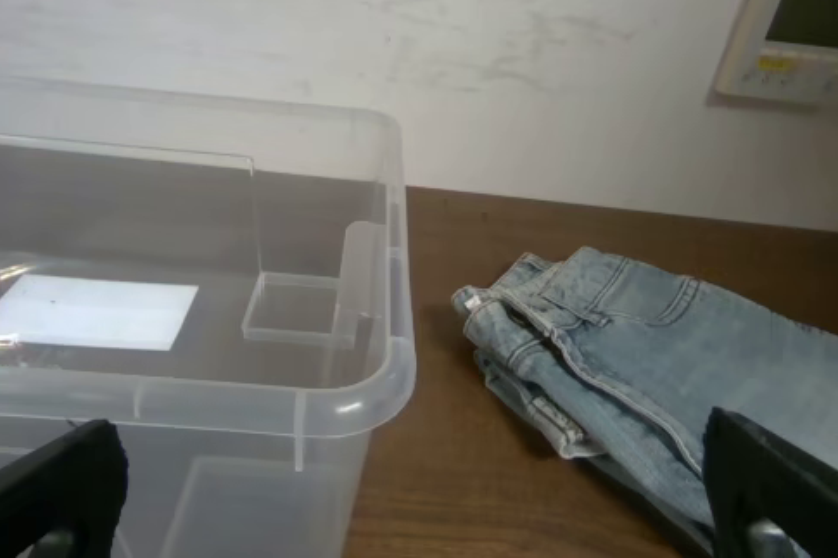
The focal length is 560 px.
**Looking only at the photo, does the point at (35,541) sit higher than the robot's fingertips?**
No

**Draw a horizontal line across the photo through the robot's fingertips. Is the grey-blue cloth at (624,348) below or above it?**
Above

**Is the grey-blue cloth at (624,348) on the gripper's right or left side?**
Right

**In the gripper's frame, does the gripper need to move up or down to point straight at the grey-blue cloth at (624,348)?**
Down

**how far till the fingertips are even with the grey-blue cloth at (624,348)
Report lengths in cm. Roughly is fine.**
22cm

